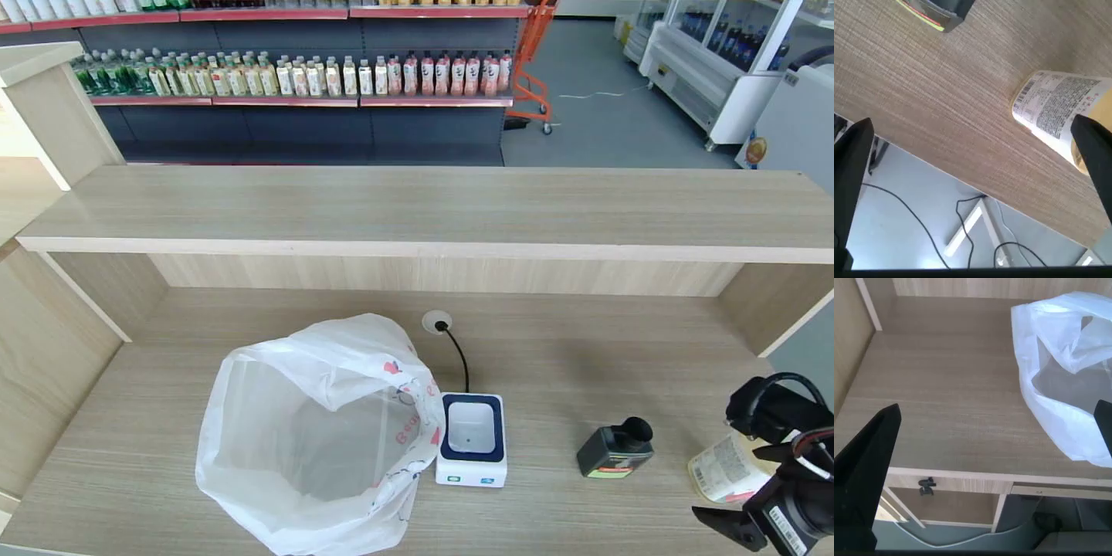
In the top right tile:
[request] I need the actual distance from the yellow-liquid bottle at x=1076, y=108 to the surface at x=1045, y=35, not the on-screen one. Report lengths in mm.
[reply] 116
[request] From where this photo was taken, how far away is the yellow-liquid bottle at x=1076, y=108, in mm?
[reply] 175
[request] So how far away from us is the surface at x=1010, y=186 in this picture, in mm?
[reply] 303
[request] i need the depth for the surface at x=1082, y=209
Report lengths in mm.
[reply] 340
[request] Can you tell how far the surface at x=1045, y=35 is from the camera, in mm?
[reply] 256
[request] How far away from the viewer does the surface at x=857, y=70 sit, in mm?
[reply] 227
